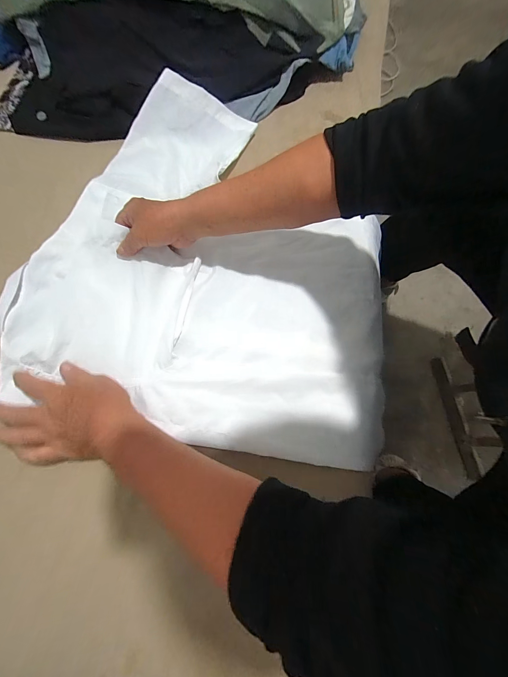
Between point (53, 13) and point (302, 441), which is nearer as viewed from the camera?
point (302, 441)

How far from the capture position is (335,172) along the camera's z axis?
286 millimetres

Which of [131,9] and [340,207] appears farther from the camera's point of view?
[131,9]

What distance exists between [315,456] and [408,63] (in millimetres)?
1439

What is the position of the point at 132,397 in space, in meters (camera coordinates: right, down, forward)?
(-0.168, 0.080, 0.369)

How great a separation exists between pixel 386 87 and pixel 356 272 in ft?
3.472

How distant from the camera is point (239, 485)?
0.846ft

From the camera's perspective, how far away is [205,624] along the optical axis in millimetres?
329

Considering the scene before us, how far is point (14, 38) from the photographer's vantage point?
0.497 m

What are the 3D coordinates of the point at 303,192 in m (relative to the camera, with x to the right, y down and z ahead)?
(0.055, -0.165, 0.303)

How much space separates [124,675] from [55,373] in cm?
35.8

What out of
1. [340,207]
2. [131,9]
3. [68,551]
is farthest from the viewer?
[131,9]

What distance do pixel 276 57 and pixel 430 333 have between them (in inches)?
29.99

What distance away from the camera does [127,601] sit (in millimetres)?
323

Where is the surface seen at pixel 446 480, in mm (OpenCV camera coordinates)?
(471, 348, 709)

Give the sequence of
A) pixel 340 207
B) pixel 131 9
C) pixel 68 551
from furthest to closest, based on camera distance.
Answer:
pixel 131 9 → pixel 68 551 → pixel 340 207

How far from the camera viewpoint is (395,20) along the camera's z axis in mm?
1033

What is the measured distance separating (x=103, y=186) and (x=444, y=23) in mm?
1478

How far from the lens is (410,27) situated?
3.390 feet

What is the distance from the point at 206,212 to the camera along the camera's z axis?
342 mm

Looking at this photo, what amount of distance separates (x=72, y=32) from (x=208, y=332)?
2.036ft

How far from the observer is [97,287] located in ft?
1.302

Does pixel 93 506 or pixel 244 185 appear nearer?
pixel 244 185
